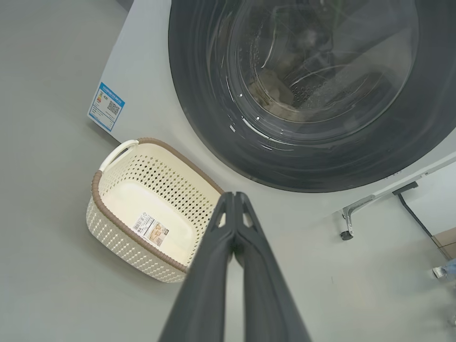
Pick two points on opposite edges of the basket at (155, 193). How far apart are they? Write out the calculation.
Actual size ≈ 25.3 cm
Endpoints: (123, 259), (177, 151)
Size in pixels = √((177 - 123)² + (259 - 151)²) = 121 px
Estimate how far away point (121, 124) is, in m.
0.57
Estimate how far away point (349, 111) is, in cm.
43.2
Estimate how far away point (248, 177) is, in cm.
50.6
